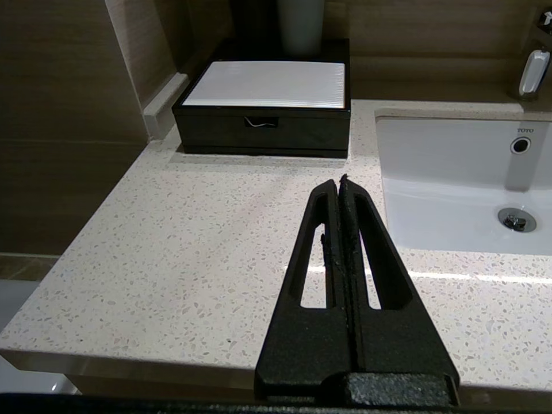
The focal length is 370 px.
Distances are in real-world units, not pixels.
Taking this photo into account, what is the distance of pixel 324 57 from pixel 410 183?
0.249 meters

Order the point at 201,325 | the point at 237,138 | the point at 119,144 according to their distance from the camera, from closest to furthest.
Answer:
the point at 201,325, the point at 237,138, the point at 119,144

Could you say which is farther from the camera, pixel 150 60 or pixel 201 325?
pixel 150 60

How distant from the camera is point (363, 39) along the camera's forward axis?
625 mm

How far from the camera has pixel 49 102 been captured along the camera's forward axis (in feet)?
1.705

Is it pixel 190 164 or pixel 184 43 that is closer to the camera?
pixel 190 164

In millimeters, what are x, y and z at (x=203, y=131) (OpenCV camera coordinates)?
(-88, -93, 475)

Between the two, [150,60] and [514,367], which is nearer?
[514,367]

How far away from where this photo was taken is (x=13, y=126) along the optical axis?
22.07 inches

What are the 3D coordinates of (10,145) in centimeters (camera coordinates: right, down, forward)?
(-38.7, -9.0, 58.4)

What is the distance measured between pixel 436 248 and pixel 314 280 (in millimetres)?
280

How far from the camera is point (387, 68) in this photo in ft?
2.095

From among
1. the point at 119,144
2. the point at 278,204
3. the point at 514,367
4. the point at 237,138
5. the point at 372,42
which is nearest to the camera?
the point at 514,367

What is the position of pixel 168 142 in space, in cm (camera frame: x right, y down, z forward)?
(-14.5, -8.8, 52.6)

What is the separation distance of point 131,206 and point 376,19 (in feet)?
1.565

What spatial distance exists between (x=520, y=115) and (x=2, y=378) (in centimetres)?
84.1

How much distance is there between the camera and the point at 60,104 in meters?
0.519

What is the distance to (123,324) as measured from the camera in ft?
1.024

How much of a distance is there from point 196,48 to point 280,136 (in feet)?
1.081

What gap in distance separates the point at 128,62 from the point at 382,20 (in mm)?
397

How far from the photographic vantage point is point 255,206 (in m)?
0.414

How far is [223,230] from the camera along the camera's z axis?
38.7cm

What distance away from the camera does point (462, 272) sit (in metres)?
0.320
